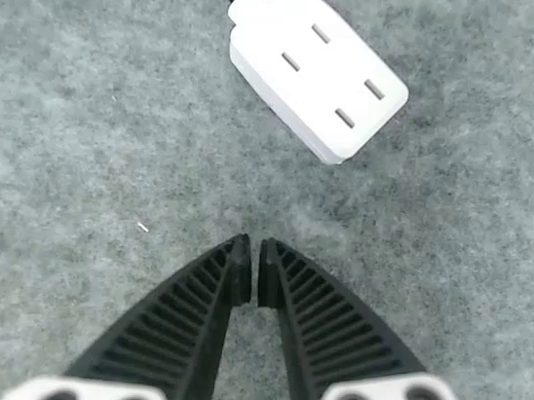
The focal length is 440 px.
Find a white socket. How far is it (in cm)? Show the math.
Location: (318, 73)
Edges: (266, 103), (348, 25)
Span in pixels = √((348 - 266)² + (103 - 25)²) = 113 px
Physical span ≈ 3.4 cm
Depth = focal length × physical span / span in pixels = 440 × 3.4 / 113 = 13.2 cm
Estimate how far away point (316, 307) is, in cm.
9.8
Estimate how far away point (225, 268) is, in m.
0.112
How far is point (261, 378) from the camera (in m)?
0.135
